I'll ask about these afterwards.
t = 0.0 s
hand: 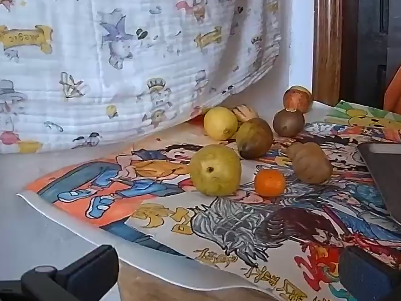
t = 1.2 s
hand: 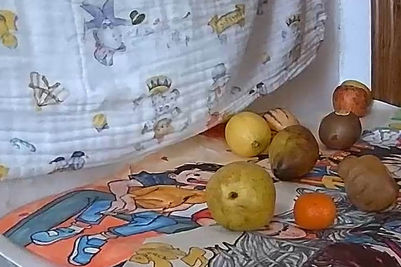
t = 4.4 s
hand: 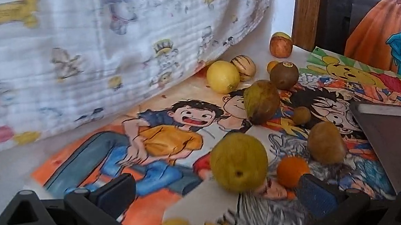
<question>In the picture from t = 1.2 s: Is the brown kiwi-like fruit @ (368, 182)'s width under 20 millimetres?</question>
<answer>No</answer>
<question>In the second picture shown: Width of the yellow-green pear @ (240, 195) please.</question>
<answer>About 51 millimetres</answer>
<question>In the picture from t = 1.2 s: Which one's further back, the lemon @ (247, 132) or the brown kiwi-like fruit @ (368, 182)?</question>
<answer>The lemon</answer>
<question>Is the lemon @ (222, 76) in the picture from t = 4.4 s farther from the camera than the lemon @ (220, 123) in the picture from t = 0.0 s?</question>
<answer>No</answer>
